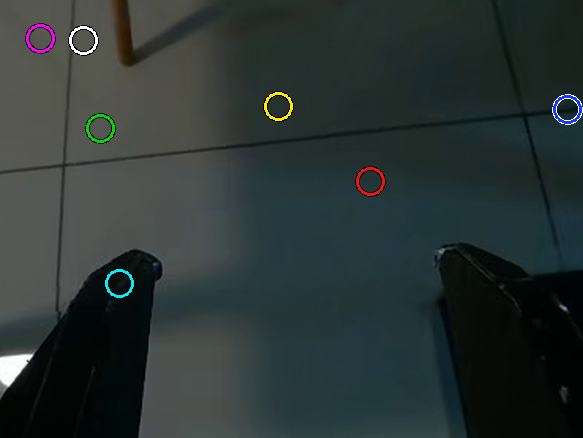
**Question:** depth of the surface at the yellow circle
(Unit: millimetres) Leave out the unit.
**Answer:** 848

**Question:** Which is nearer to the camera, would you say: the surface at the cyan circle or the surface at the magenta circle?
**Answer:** surface at the cyan circle

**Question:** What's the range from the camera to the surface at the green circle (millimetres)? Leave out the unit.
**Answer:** 850

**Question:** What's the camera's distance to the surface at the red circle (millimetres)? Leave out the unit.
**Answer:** 818

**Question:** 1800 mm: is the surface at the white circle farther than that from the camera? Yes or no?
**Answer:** no

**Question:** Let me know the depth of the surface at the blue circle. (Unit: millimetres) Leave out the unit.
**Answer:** 842

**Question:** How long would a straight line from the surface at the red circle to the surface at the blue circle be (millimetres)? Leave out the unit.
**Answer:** 270

